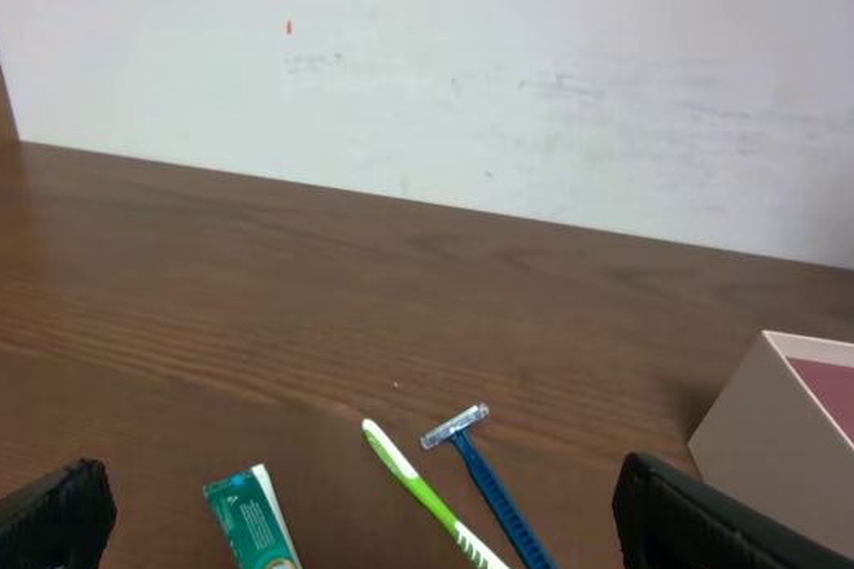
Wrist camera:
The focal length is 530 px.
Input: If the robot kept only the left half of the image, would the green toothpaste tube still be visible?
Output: Yes.
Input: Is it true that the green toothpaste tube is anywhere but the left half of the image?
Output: No.
